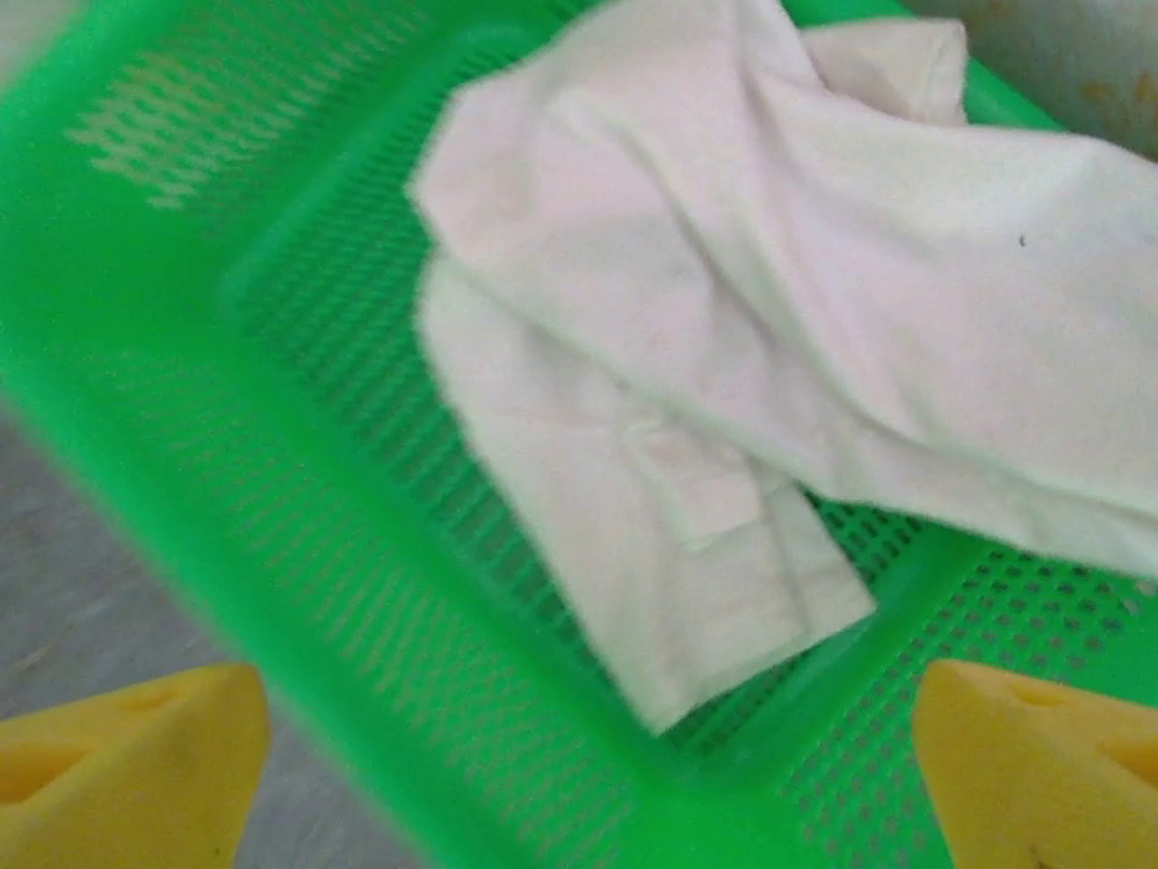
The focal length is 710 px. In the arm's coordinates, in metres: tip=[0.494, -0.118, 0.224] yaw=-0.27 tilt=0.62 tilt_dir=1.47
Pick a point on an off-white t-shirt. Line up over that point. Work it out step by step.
Off-white t-shirt: pixel (724, 328)
Spot straight below the gripper: (645, 594)
Offset right in the picture ≈ 0.029 m
Offset up in the picture ≈ 0.089 m
Picture right, in the arm's axes = (cos(yaw), sin(yaw)) = (cos(-0.27), sin(-0.27)) = (0.964, -0.267)
Picture up, in the arm's axes = (-sin(yaw), cos(yaw)) = (0.267, 0.964)
Move = offset right × picture right + offset up × picture up = 0.029 × (0.964, -0.267) + 0.089 × (0.267, 0.964) = (0.052, 0.078) m
Target = tip + move = (0.494, -0.118) + (0.052, 0.078) = (0.546, -0.040) m
Length of the move = √(0.052² + 0.078²) = 0.094 m
Already lined up (within 0.02 m)? 0.094 ≥ 0.02, so no
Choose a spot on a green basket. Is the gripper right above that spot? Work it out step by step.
Green basket: pixel (181, 234)
Spot straight below the gripper: (645, 594)
Offset right in the picture ≈ -0.177 m
Offset up in the picture ≈ 0.140 m
Picture right, in the arm's axes = (cos(yaw), sin(yaw)) = (cos(-0.27), sin(-0.27)) = (0.964, -0.267)
Picture up, in the arm's axes = (-sin(yaw), cos(yaw)) = (0.267, 0.964)
Move = offset right × picture right + offset up × picture up = -0.177 × (0.964, -0.267) + 0.140 × (0.267, 0.964) = (-0.133, 0.182) m
Target = tip + move = (0.494, -0.118) + (-0.133, 0.182) = (0.361, 0.064) m
Length of the move = √((-0.133)² + 0.182²) = 0.225 m
Lined up (within 0.02 m)? 0.225 ≥ 0.02, so no
